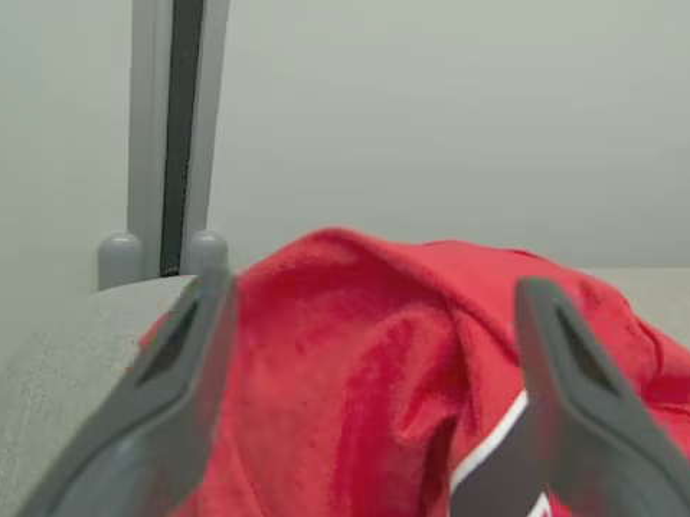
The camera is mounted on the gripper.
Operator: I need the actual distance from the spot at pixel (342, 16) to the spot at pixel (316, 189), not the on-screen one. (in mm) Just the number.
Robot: 171
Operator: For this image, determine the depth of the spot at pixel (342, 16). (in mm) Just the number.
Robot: 634
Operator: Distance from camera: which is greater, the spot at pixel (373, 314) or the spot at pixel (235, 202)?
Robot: spot at pixel (235, 202)
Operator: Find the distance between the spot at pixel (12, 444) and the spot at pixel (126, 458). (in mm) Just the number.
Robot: 275
